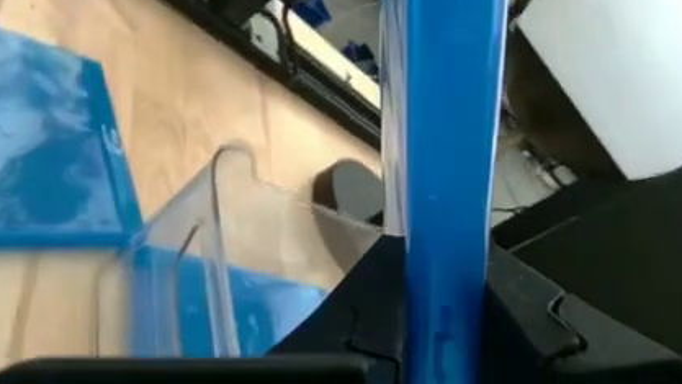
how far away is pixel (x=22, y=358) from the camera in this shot It's roughly 25.3 centimetres from the lens.
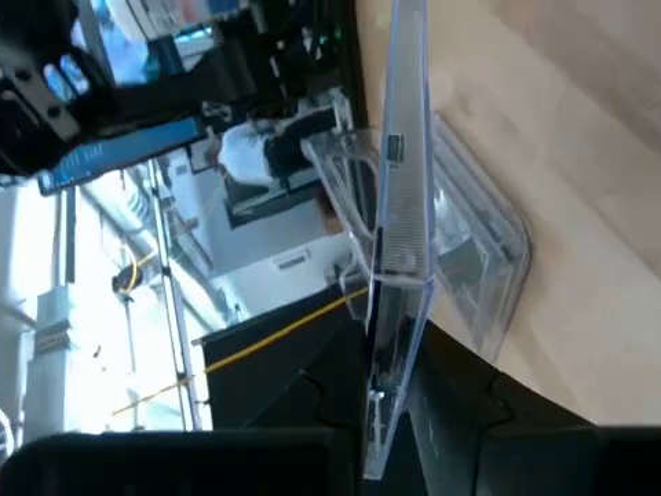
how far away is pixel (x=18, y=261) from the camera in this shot It's roughly 280.8 centimetres from the lens.
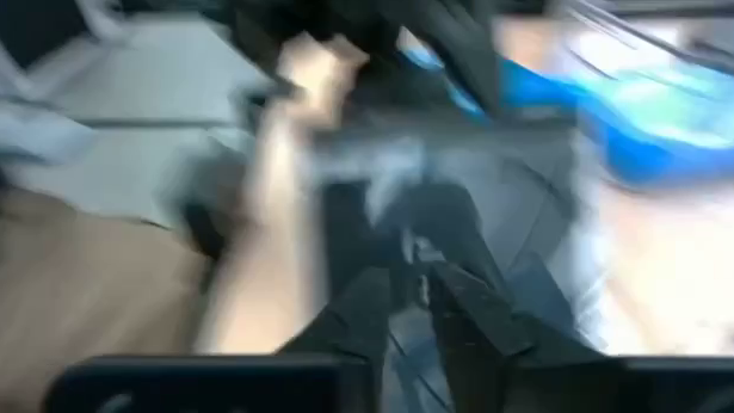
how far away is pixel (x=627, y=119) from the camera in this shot It's roughly 29.9 centimetres from the lens.
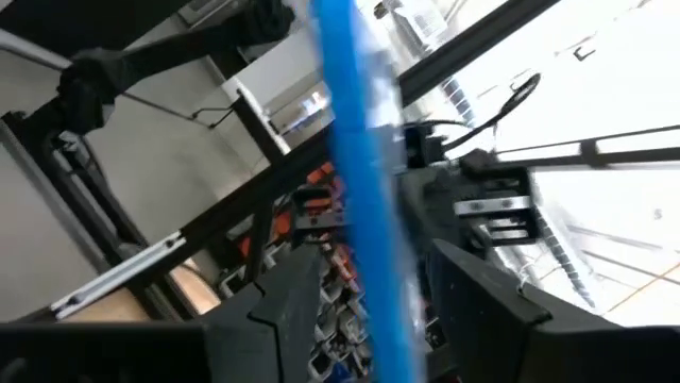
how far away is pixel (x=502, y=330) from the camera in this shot It's roughly 6.6 centimetres from the lens.
